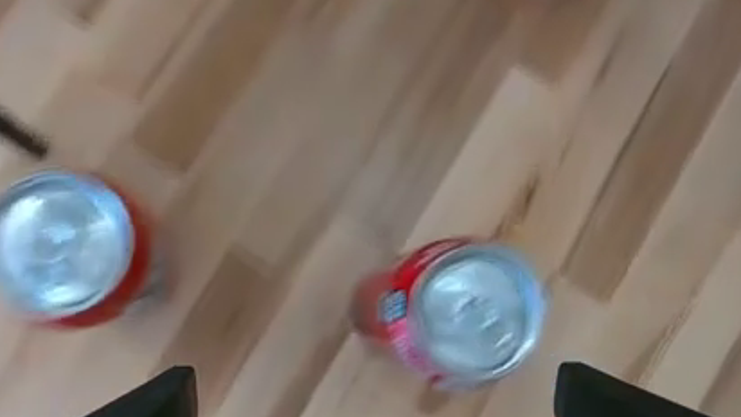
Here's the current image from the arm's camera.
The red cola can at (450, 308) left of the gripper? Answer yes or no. No.
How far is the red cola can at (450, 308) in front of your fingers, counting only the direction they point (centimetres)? 12.2 centimetres.
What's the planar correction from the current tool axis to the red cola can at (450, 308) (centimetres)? 4.0 centimetres right and 3.0 centimetres down.
